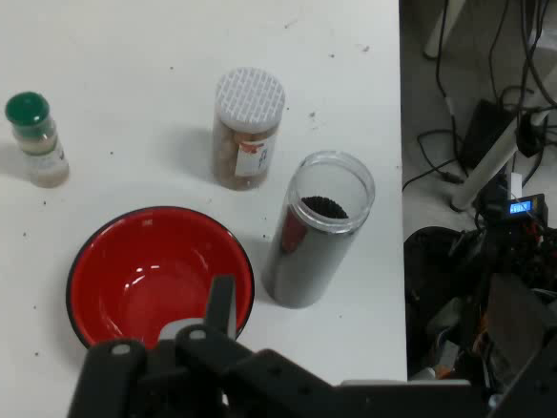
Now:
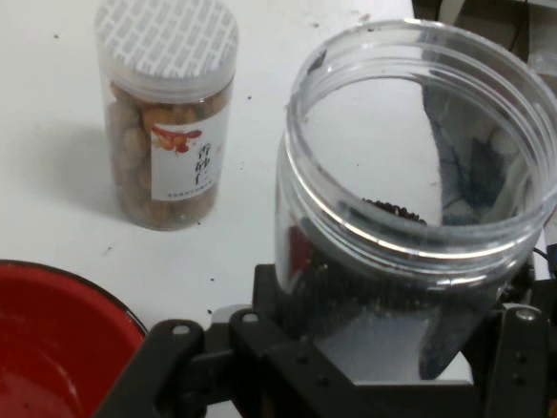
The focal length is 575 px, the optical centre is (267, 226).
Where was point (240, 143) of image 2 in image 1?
[281, 138]
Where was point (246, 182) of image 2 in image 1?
[284, 163]
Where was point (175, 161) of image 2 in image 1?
[249, 157]
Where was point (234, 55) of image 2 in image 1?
[282, 109]
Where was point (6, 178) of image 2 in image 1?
[153, 159]
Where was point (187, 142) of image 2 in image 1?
[256, 149]
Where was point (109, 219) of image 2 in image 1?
[208, 183]
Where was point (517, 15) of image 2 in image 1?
out of view
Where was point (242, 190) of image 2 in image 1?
[282, 168]
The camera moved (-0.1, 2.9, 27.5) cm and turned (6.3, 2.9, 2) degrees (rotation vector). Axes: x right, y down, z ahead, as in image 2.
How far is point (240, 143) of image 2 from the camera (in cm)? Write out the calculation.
Same point in image 1: (281, 138)
Lens distortion: small
With the camera's turn undone = (281, 138) rotated by (-6.3, -2.9, -2) degrees = (250, 202)
Parallax in y = 202 - 143 = 59 px
Pixels from centre = 202 - 226 = -24 px
Depth = (focal length * move down - pixels from centre * move ahead) / parallax = (575 * 2.9 - (-24) * 27.5) / 59 = (1667.5 - (-660)) / 59 = 2327.5 / 59 = 39.4 cm
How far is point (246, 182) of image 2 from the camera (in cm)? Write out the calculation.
Same point in image 1: (284, 163)
Lens distortion: small
With the camera's turn undone = (284, 163) rotated by (-6.3, -2.9, -2) degrees = (254, 226)
Parallax in y = 226 - 182 = 44 px
Pixels from centre = 226 - 226 = 0 px
Depth = (focal length * move down - pixels from centre * move ahead) / parallax = (575 * 2.9 - 0 * 27.5) / 44 = (1667.5 - 0) / 44 = 1667.5 / 44 = 37.9 cm
